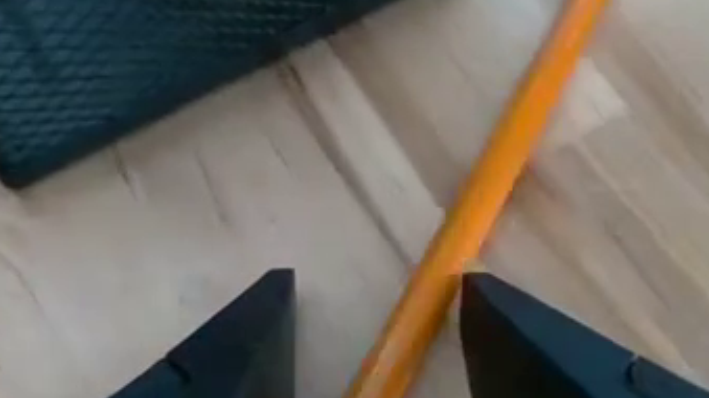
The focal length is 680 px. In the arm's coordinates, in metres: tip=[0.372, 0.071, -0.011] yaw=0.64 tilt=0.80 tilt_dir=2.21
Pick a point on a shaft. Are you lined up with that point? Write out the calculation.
Shaft: at (427, 319)
Where the gripper would land, going straight down: (387, 302)
Error right in the picture ≈ 0.007 m
Error up in the picture ≈ -0.003 m
Picture right, in the arm's axes = (cos(yaw), sin(yaw)) = (cos(0.64), sin(0.64)) = (0.802, 0.597)
Picture up, in the arm's axes = (-sin(yaw), cos(yaw)) = (-0.597, 0.802)
Move = error right × picture right + error up × picture up = 0.007 × (0.802, 0.597) + (-0.003) × (-0.597, 0.802) = (0.007, 0.002) m
Target = tip + move = (0.372, 0.071) + (0.007, 0.002) = (0.379, 0.073) m
Distance to move = √(0.007² + 0.002²) = 0.007 m
Lined up (within 0.02 m)? 0.007 < 0.02, so yes
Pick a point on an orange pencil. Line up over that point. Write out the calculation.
Orange pencil: at (521, 143)
Where the gripper would land, going straight down: (387, 302)
Error right in the picture ≈ 0.026 m
Error up in the picture ≈ 0.029 m
Picture right, in the arm's axes = (cos(yaw), sin(yaw)) = (cos(0.64), sin(0.64)) = (0.802, 0.597)
Picture up, in the arm's axes = (-sin(yaw), cos(yaw)) = (-0.597, 0.802)
Move = error right × picture right + error up × picture up = 0.026 × (0.802, 0.597) + 0.029 × (-0.597, 0.802) = (0.004, 0.039) m
Target = tip + move = (0.372, 0.071) + (0.004, 0.039) = (0.376, 0.110) m
Distance to move = √(0.004² + 0.039²) = 0.039 m
Lined up already (within 0.02 m)? 0.039 ≥ 0.02, so no
